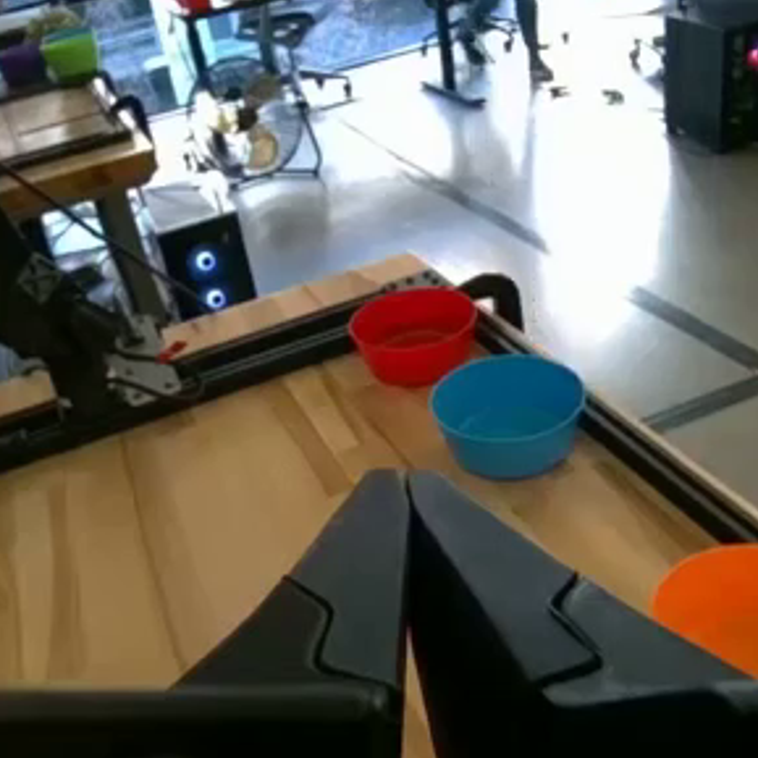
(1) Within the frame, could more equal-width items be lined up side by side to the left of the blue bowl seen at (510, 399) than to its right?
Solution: Yes
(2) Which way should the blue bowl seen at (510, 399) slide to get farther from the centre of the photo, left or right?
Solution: Right
